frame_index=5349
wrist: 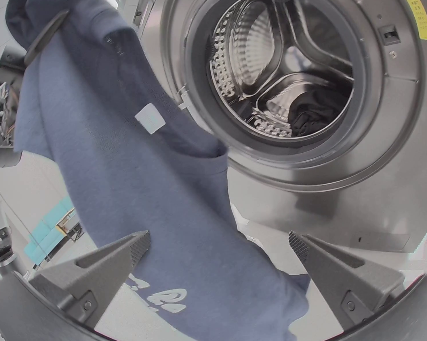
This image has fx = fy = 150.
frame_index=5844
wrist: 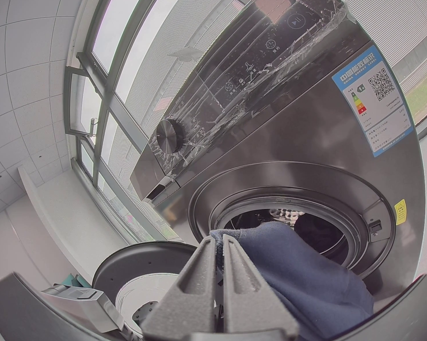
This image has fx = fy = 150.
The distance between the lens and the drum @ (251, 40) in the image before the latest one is 0.378 m.
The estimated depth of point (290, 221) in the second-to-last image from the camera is 0.410 m.
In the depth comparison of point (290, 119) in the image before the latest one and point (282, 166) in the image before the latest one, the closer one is point (282, 166) in the image before the latest one.
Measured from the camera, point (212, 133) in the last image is 0.203 m away.
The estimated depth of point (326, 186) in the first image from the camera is 0.243 m.
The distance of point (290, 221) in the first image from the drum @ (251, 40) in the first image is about 0.592 m.
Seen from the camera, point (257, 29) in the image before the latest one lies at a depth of 0.337 m.
